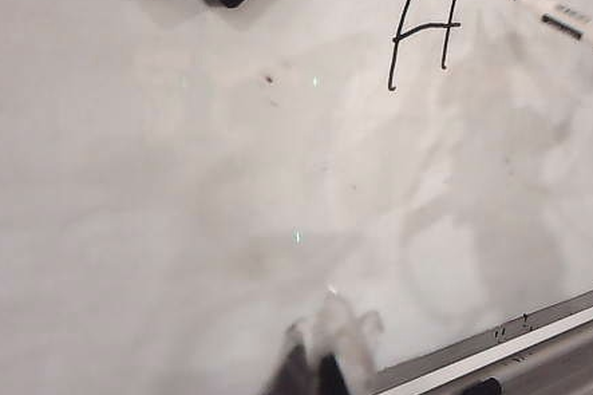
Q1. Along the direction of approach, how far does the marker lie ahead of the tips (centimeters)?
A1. Roughly 31.9 cm.

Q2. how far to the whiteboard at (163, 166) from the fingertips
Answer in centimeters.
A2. Roughly 24.9 cm.

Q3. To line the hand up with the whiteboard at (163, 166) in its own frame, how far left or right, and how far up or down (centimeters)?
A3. 10.1 cm to the left, 9.9 cm down.

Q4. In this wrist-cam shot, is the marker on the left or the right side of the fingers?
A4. Right.

